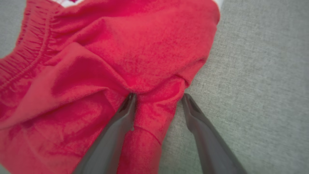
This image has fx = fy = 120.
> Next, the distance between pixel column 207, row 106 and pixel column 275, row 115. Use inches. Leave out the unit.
2.0
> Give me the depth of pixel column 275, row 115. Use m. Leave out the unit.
0.086
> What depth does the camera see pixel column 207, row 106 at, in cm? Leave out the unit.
9.4
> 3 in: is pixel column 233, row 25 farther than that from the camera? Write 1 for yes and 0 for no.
1
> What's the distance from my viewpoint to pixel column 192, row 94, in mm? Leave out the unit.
98
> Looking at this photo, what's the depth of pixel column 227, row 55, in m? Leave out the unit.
0.101
